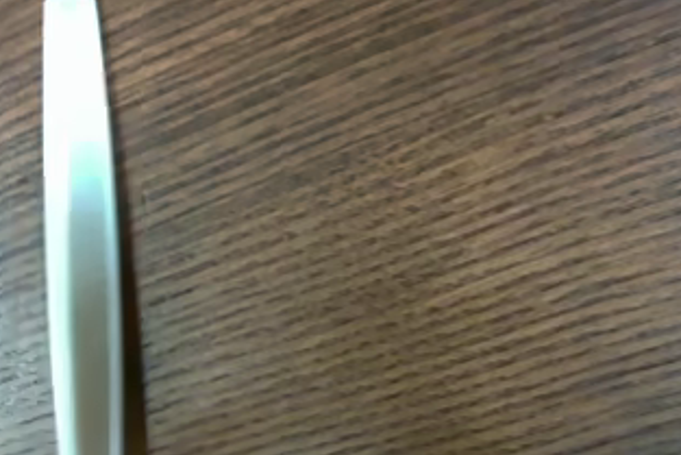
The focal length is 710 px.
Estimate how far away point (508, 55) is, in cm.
8.8
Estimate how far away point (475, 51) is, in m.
0.09
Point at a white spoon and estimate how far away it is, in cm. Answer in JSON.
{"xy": [79, 192], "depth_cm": 10.1}
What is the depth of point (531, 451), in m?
0.09
